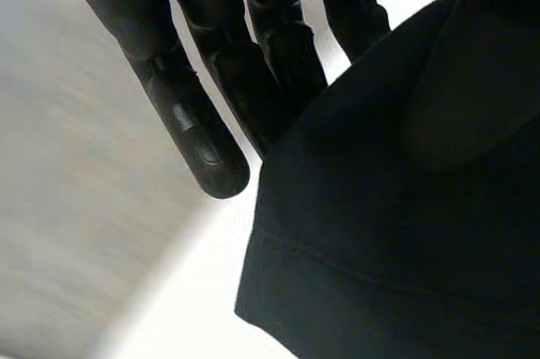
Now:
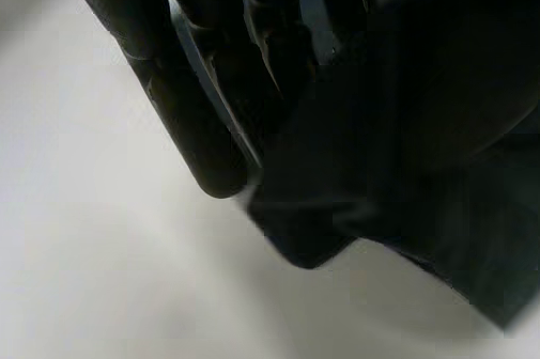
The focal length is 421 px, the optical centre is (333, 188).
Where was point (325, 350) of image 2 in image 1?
out of view
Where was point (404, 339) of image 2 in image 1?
out of view
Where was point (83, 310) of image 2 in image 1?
out of view
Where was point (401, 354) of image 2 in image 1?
out of view
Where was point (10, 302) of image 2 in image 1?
out of view
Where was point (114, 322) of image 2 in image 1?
out of view
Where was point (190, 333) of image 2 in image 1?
out of view
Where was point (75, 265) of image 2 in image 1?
out of view
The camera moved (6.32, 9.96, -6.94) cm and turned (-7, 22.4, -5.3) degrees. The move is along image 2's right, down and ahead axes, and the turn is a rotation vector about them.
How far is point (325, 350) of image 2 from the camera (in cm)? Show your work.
Same point in image 1: out of view, so can't triangulate
Estimated depth: about 32.4 cm
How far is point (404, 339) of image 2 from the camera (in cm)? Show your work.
Same point in image 1: out of view, so can't triangulate
Estimated depth: about 32.1 cm
